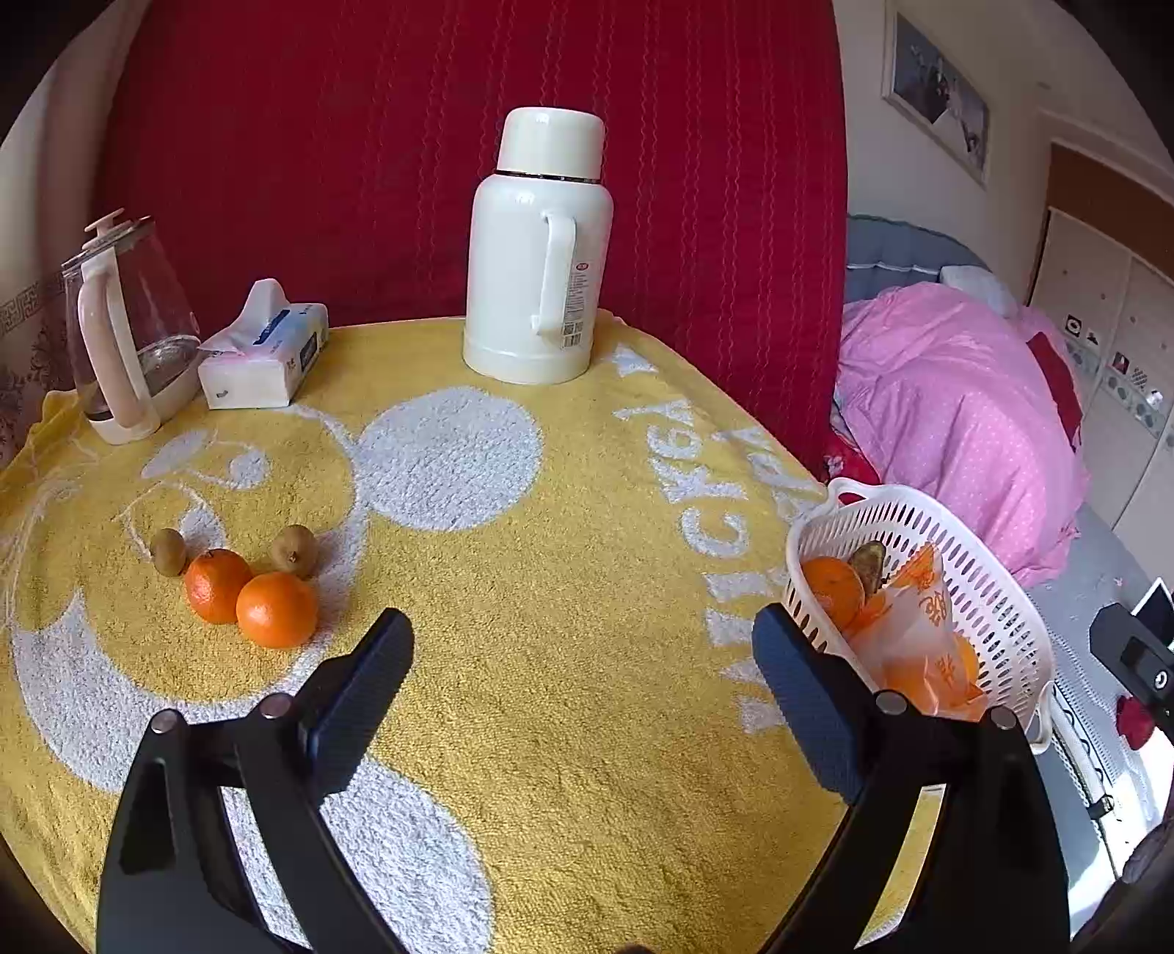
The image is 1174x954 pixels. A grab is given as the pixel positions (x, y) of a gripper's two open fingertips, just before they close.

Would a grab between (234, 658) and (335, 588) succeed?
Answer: Yes

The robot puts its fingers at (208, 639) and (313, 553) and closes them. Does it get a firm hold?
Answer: No

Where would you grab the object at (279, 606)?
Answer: [[234, 657], [333, 587]]

